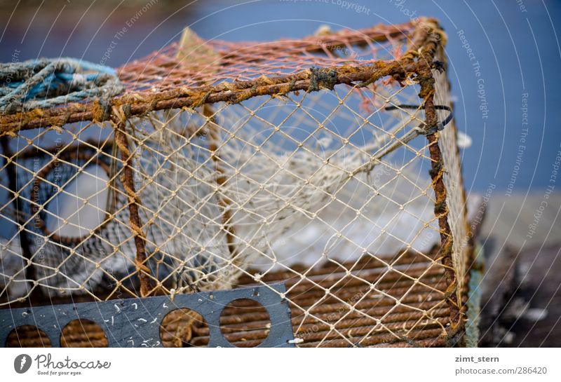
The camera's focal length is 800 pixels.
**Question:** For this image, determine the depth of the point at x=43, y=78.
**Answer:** 32.7 in

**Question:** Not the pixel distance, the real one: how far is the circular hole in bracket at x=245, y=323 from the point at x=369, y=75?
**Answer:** 14.1 in

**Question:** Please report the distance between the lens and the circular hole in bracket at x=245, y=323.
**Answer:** 37.2 in

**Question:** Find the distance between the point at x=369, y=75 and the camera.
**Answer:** 28.9 in

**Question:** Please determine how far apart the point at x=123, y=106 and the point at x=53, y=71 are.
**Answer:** 4.3 in

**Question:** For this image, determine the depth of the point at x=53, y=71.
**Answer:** 32.9 in

